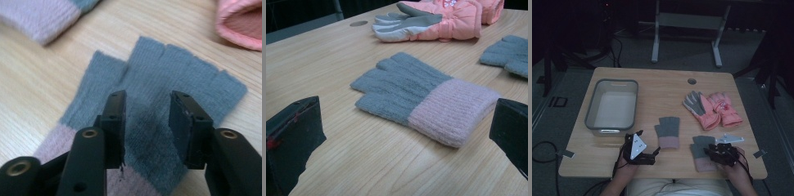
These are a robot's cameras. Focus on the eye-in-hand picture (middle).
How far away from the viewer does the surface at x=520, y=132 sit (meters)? 0.071 m
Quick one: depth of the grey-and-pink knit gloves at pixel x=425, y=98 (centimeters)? 18.1 cm
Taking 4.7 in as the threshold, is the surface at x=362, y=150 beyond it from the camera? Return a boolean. true
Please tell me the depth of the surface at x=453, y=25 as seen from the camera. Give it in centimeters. 29.4 cm
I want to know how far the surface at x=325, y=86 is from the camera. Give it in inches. 9.6 in
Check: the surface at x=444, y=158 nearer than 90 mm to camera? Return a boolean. false
